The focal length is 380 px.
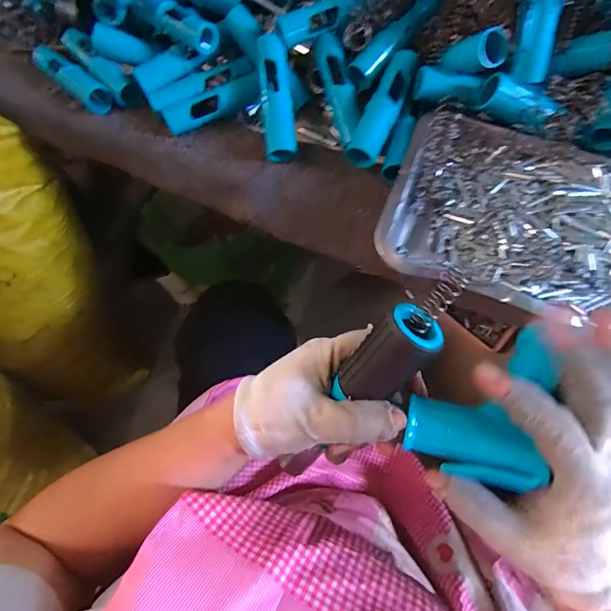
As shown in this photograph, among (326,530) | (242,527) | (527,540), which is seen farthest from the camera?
(326,530)

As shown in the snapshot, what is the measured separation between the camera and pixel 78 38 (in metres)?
0.453

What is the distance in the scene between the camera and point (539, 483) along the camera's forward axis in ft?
0.641

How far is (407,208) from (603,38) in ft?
0.703

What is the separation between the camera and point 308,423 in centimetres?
22.2

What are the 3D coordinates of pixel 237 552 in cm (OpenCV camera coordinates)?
(-4.1, 14.9, 23.0)

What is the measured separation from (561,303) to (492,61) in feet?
0.732

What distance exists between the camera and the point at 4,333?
622 millimetres

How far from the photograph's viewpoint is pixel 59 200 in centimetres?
58.3

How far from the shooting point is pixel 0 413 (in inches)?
24.48

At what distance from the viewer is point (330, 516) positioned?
0.387m

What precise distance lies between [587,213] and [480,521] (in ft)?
0.907

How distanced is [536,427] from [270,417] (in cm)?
14.2

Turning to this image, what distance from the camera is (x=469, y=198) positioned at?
0.363m

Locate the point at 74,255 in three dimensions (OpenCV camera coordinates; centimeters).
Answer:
(-39.2, -8.4, 64.7)

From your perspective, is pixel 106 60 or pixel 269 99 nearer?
pixel 269 99

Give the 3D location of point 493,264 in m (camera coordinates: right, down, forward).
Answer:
(0.165, -0.036, 0.334)

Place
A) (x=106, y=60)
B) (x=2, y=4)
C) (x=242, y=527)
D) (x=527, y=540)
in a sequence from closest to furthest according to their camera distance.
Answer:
1. (x=527, y=540)
2. (x=242, y=527)
3. (x=106, y=60)
4. (x=2, y=4)

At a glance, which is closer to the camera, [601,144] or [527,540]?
[527,540]

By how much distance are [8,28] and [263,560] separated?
660 millimetres

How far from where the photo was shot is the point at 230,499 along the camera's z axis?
0.855 feet

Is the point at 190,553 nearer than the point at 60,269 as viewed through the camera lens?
Yes

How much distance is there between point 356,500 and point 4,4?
0.815 meters
